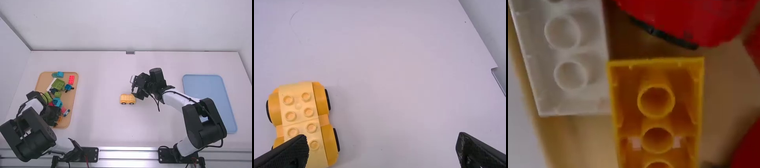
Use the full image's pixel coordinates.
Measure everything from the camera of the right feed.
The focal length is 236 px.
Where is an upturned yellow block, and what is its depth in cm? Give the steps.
Location: (656, 121)
Edge pixels: (615, 131), (700, 129)
Size in the image = sqrt((700 - 615)**2 + (131 - 129)**2) = 85 px
Actual size ~ 3.2 cm
Depth = focal length * actual size / size in the image = 236 * 3.2 / 85 = 8.9 cm
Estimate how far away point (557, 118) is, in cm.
11.0
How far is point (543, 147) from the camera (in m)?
0.108
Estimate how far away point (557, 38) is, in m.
0.086
